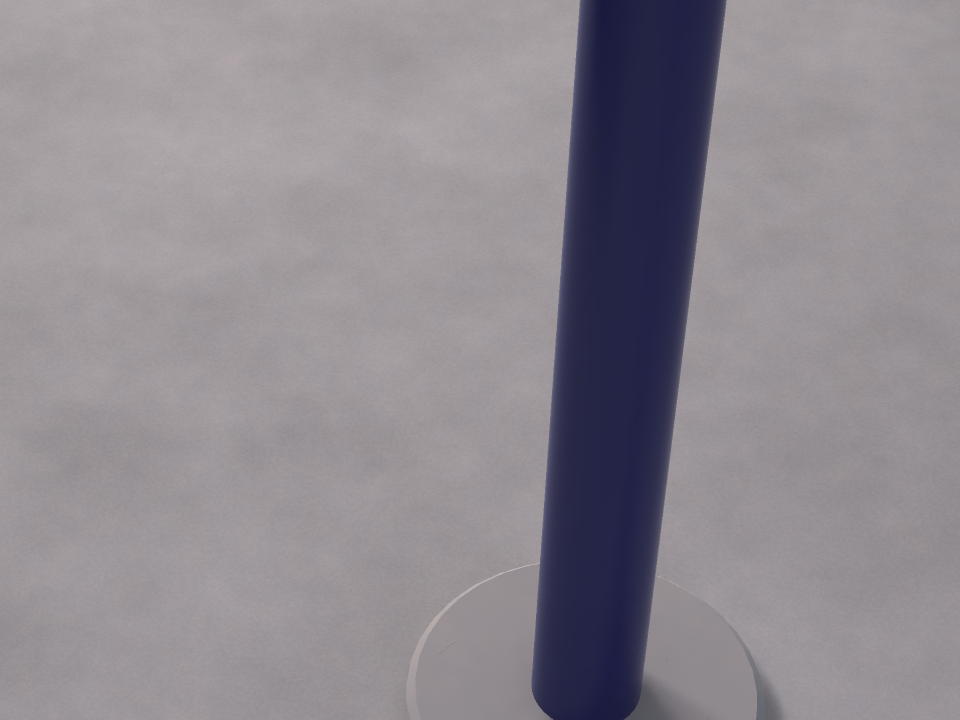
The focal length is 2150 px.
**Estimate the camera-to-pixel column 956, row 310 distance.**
61.6 centimetres

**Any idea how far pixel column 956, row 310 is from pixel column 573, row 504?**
21.3 centimetres

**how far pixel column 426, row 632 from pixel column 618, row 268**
14.3 centimetres

